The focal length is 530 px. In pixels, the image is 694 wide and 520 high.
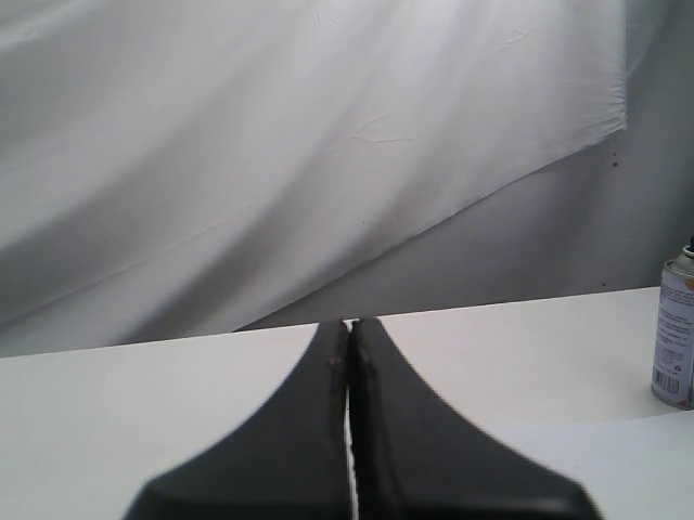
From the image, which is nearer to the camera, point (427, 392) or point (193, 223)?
point (427, 392)

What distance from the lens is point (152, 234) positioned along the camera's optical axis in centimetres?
85.0

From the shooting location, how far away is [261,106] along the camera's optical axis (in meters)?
0.82

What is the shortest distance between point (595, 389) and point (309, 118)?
547 mm

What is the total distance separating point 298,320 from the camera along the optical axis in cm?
97.8

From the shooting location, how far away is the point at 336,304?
98.9cm

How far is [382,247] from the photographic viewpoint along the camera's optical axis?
0.98 meters

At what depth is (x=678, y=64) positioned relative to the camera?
1.00 meters

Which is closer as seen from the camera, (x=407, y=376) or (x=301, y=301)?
(x=407, y=376)

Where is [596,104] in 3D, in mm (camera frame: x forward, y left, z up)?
(982, -459, 239)

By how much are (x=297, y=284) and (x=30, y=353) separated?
1.465 ft

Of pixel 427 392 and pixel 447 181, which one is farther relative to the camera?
pixel 447 181

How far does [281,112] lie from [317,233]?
21.6 centimetres

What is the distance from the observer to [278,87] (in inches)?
32.28

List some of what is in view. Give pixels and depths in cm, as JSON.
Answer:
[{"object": "can", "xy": [677, 338], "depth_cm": 50.6}]

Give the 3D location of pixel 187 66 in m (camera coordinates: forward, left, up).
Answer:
(0.785, 0.231, 0.247)

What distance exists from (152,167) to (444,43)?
0.51 m

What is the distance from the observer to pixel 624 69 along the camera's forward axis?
38.13 inches
